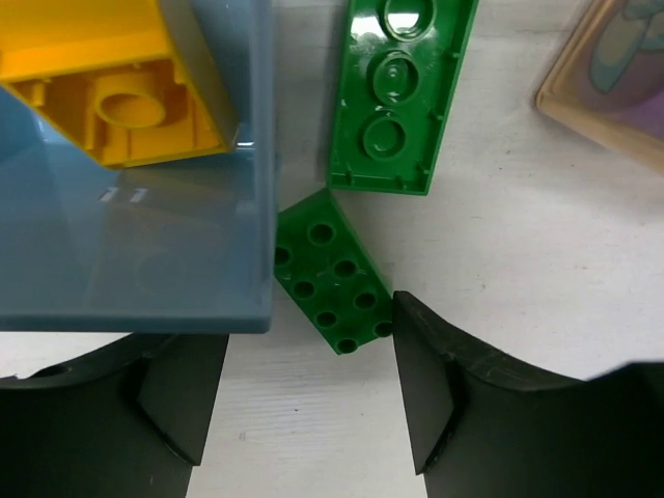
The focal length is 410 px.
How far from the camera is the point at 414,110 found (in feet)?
0.385

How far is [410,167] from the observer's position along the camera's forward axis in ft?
0.416

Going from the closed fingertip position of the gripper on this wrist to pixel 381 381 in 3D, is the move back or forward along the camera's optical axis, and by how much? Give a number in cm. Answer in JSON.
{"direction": "forward", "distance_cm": 4.0}

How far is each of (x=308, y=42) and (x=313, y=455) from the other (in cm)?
19.9

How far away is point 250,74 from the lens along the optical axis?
0.114 m

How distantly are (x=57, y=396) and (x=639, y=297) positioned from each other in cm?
20.7

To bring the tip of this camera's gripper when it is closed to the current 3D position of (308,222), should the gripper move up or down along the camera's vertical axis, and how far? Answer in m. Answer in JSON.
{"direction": "up", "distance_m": 0.027}

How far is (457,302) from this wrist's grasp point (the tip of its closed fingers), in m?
0.062

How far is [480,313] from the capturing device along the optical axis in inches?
6.73

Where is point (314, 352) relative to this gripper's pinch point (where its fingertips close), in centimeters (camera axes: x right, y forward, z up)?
(0.1, 2.7, -2.6)

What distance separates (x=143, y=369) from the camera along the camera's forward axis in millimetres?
80

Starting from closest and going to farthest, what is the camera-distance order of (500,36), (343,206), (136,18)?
(136,18), (500,36), (343,206)

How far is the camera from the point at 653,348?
19.0 cm

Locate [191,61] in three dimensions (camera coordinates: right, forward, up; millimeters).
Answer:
(-25, 77, 36)

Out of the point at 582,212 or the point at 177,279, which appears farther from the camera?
the point at 582,212

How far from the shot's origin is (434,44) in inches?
4.26

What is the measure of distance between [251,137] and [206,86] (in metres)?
0.037

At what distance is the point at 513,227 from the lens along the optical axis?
14.9 cm

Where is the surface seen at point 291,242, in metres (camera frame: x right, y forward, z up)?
(-0.011, 0.134, 0.004)

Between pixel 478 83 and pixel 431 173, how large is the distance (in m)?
0.030

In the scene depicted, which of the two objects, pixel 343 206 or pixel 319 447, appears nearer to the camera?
pixel 343 206

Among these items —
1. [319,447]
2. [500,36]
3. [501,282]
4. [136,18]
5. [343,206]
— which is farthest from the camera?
[319,447]

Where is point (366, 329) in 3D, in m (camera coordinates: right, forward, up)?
(0.016, 0.155, -0.029)

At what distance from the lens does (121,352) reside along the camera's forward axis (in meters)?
0.087

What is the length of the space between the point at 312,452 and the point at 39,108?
201mm

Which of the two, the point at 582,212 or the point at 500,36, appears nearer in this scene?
the point at 500,36

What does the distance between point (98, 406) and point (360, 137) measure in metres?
0.094
